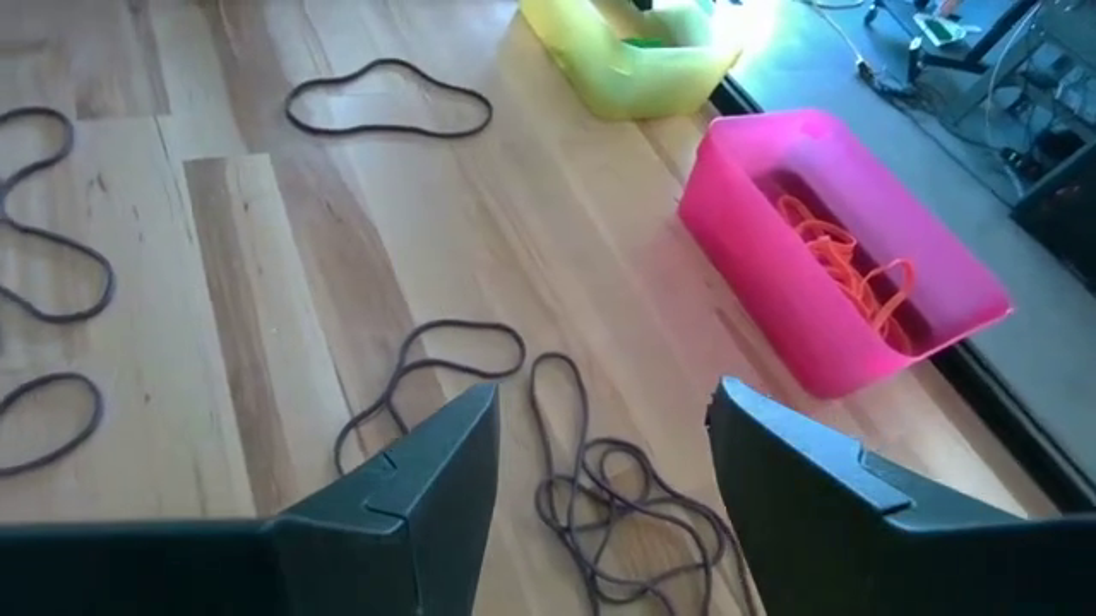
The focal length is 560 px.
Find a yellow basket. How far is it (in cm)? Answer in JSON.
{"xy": [644, 60], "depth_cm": 38.8}
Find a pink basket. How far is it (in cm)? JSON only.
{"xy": [771, 154], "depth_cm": 40.9}
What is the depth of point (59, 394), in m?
0.223
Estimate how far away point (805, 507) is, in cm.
7.1
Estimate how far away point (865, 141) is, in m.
2.317
